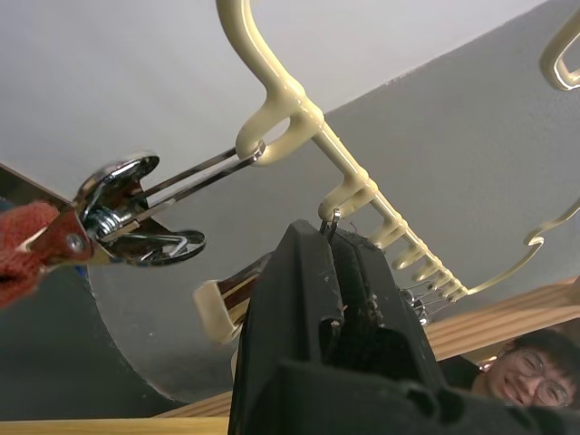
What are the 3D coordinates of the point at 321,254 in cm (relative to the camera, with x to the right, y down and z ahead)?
(0.7, 0.8, 7.8)

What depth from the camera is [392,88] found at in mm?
738

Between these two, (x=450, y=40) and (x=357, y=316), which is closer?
(x=357, y=316)

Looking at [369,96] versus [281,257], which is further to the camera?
[369,96]

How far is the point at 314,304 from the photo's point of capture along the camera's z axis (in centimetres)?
6.4

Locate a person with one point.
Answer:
(530, 372)

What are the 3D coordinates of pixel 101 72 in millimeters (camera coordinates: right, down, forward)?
(-345, -266, 653)

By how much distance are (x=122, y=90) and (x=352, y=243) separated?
74.2 centimetres

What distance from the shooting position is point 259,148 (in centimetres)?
10.7

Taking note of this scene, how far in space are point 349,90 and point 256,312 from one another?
29.99 inches

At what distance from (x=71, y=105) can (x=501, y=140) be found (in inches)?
32.49

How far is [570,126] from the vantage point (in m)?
0.621

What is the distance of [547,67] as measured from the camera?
0.162 metres

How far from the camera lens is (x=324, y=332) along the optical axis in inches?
2.51

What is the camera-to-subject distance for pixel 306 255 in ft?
0.249

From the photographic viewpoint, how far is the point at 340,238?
9.0cm

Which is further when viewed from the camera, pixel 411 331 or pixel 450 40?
pixel 450 40
